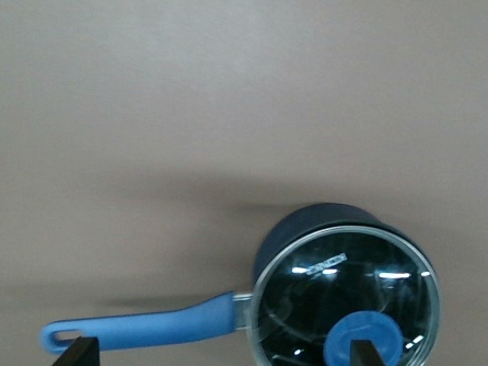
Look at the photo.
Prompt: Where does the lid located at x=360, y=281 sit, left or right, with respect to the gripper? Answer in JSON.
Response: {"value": "right"}

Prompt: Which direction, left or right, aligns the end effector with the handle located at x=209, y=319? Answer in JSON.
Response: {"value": "left"}

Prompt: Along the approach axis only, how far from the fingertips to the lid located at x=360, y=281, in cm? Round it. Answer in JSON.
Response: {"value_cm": 18}

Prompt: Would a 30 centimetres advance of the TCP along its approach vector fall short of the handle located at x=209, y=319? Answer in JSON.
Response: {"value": false}

